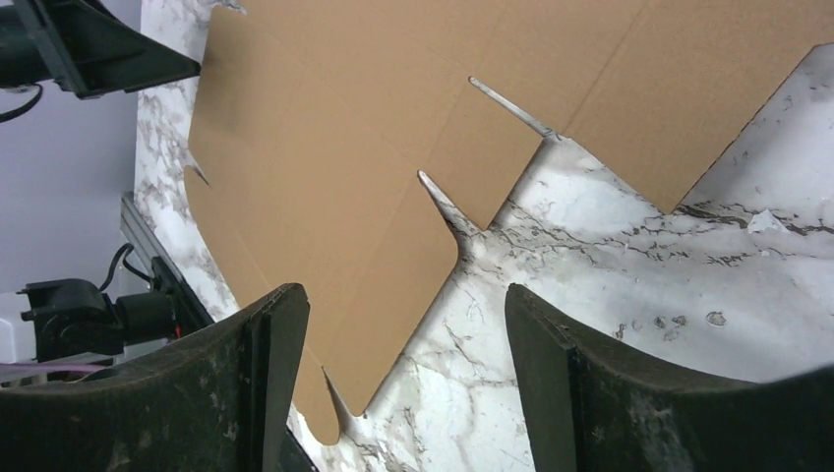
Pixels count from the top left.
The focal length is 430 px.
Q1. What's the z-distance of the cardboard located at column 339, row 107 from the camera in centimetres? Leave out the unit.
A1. 29.5

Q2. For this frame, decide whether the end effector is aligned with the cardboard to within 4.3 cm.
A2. no

